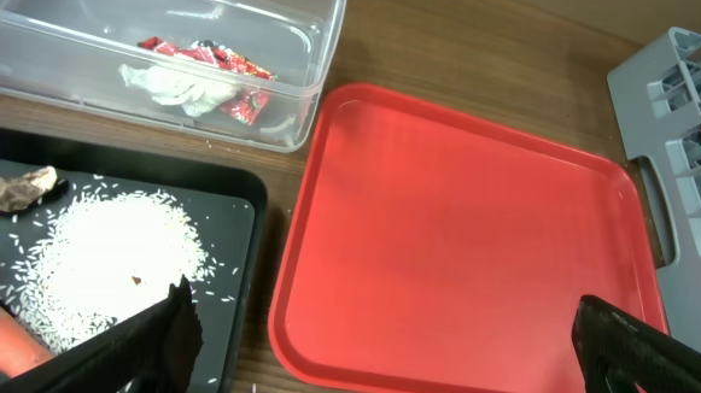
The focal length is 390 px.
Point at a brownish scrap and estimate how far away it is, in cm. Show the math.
Location: (25, 188)
Edge pixels: (24, 173), (31, 203)
Span in the image = √((31 - 24)² + (203 - 173)²) = 31 px
Physical span ≈ 2.4 cm
Distance from the camera = focal length · physical span / span in the image = 390 · 2.4 / 31 = 30.2 cm
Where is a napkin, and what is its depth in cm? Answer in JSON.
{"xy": [169, 80], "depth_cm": 32.3}
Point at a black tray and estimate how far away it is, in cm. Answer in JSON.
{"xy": [241, 220], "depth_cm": 34.7}
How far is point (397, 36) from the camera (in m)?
0.505
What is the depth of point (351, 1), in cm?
50.8
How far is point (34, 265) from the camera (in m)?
0.287
